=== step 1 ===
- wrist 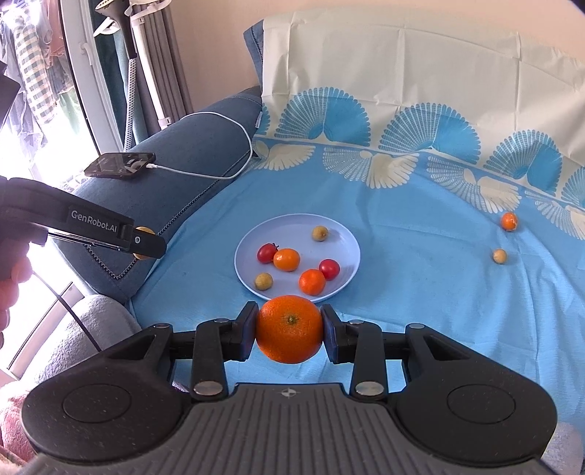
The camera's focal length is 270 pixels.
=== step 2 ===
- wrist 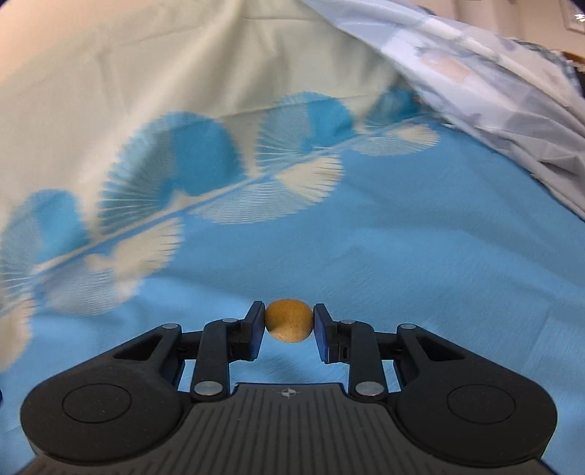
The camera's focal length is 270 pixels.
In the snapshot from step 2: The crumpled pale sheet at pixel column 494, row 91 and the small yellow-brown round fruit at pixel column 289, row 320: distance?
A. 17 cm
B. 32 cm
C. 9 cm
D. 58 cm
D

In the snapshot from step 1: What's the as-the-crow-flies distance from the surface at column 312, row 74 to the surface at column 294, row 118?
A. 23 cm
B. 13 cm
B

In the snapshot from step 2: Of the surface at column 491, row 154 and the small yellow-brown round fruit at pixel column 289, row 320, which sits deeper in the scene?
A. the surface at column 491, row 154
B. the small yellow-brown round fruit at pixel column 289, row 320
A

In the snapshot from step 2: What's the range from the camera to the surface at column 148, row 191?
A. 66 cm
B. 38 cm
B

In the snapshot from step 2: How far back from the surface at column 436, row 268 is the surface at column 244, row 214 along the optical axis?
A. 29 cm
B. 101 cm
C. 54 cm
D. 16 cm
D

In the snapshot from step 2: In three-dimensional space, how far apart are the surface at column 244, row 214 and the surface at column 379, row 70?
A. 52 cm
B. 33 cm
A

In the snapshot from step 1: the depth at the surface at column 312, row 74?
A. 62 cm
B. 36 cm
A

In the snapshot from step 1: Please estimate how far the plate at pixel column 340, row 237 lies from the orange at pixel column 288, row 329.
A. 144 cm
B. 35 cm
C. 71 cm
B

